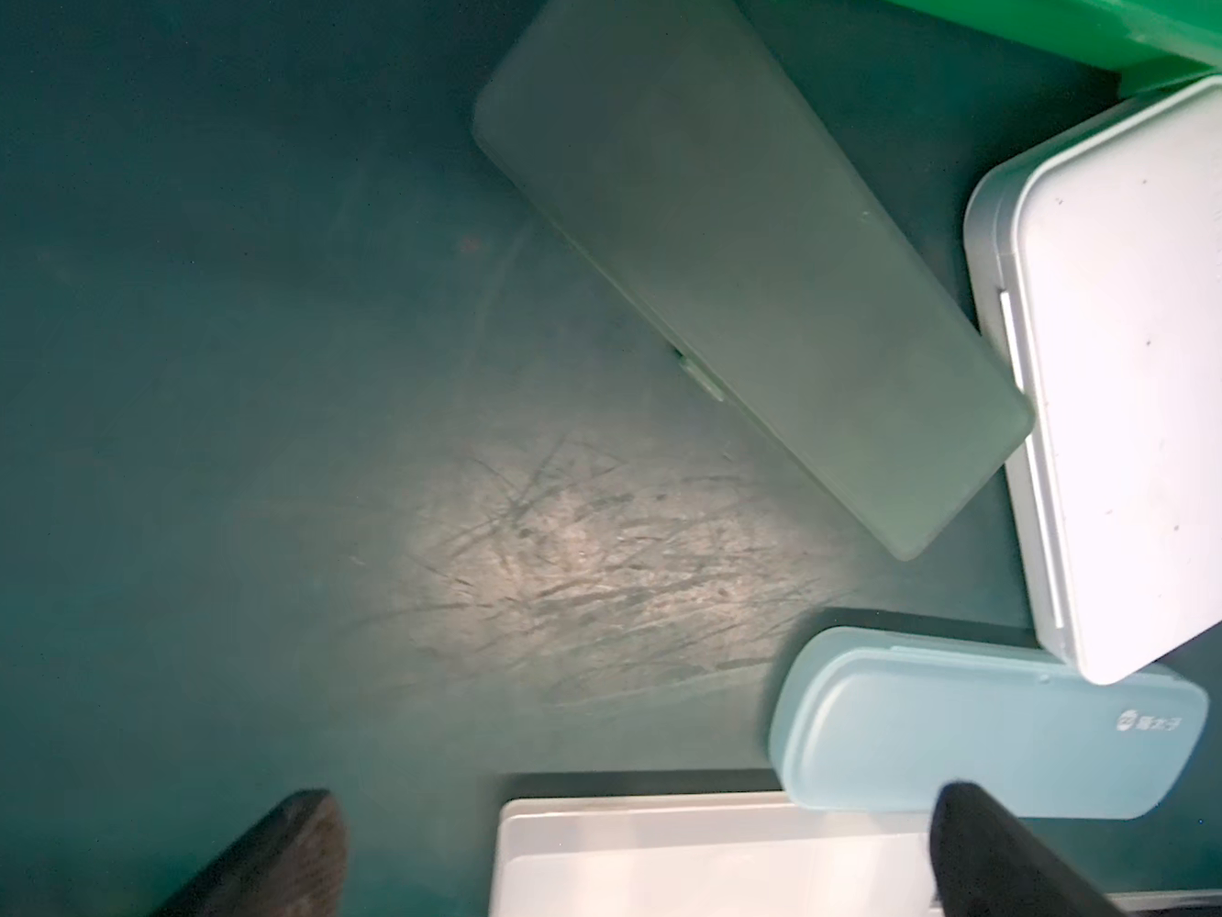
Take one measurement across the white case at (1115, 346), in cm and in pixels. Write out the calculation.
Real size ~ 20.9 cm
Opposite edges: (1105, 113), (1130, 673)
Size in the image = sqrt((1130 - 1105)**2 + (673 - 113)**2) = 561 px
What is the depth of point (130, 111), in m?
0.153
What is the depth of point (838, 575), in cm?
24.6
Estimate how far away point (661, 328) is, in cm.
17.9
